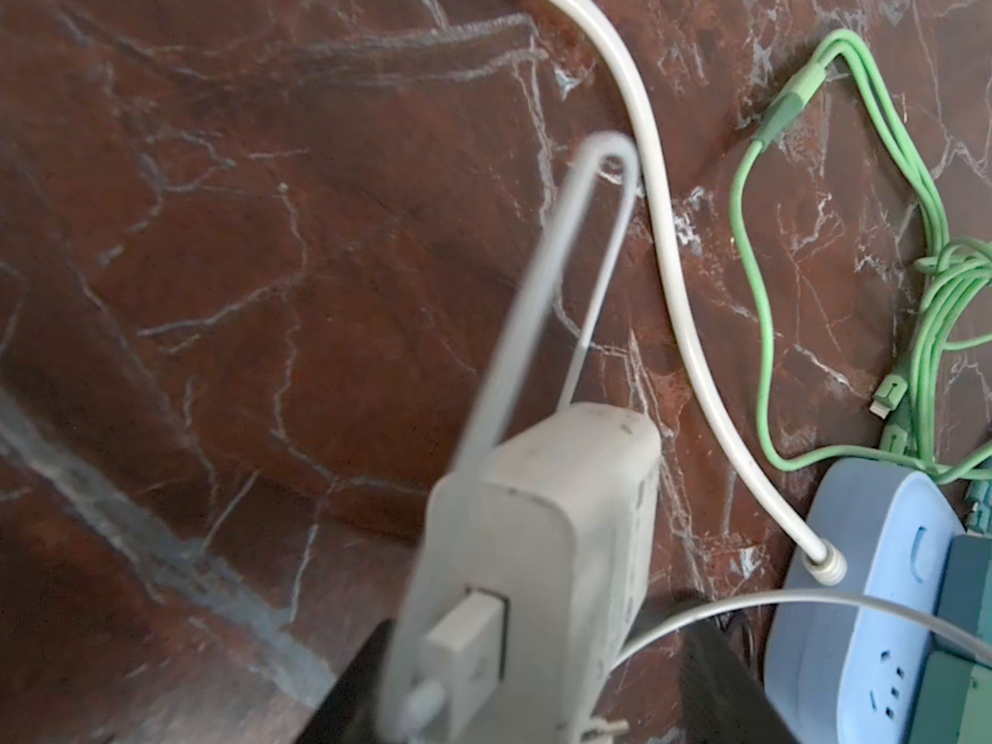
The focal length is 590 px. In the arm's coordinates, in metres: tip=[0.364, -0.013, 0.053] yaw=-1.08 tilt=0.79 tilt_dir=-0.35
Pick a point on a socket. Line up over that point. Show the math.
Socket: at (842, 659)
Where the gripper would land: (543, 660)
Gap right in the image ≈ 0.131 m
Gap up in the image ≈ -0.046 m
Image right, in the arm's axes = (cos(yaw), sin(yaw)) = (cos(-1.08), sin(-1.08)) = (0.471, -0.882)
Image up, in the arm's axes = (-sin(yaw), cos(yaw)) = (0.882, 0.471)
Move = gap right × image right + gap up × image up = 0.131 × (0.471, -0.882) + (-0.046) × (0.882, 0.471) = (0.021, -0.137) m
Target = tip + move = (0.364, -0.013) + (0.021, -0.137) = (0.385, -0.150) m
Distance to move = √(0.021² + (-0.137)²) = 0.139 m
Already lined up (within 0.02 m)? 0.139 ≥ 0.02, so no
